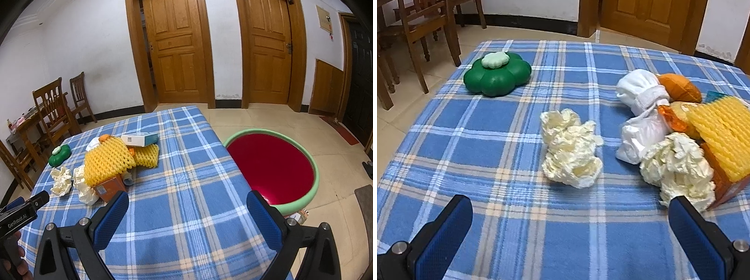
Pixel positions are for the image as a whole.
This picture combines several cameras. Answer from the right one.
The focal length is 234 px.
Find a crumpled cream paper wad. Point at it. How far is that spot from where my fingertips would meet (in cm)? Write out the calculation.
Where the fingertips would meet: pixel (572, 190), depth ≈ 13.1 cm
Crumpled cream paper wad: pixel (571, 154), depth ≈ 18.2 cm
Ahead = object depth − fingertip depth = 18.2 − 13.1 = 5.1 cm
Right of the fingertips ≈ 0.0 cm
Down from the fingertips ≈ -1.5 cm
Straight-line distance = √(ahead² + right² + down²) = √(5.1² + 0.0² + (-1.5)²) = 5.3 cm
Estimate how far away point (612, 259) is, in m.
0.15
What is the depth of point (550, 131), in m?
0.19
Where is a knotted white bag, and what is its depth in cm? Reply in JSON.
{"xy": [642, 137], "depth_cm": 20.4}
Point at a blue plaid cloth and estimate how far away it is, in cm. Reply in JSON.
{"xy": [575, 277], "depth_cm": 14.3}
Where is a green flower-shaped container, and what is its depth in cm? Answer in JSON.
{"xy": [497, 76], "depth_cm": 28.5}
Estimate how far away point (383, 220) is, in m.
0.15
